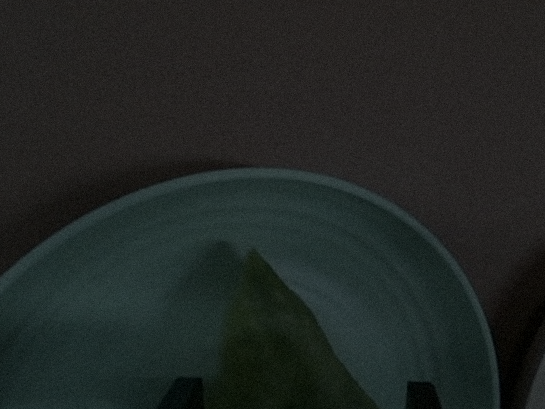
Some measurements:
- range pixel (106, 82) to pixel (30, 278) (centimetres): 6
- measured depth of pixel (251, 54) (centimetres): 19
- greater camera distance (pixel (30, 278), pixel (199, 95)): pixel (199, 95)
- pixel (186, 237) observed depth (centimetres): 18
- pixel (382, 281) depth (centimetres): 20
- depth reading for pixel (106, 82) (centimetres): 18
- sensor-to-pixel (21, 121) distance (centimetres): 17
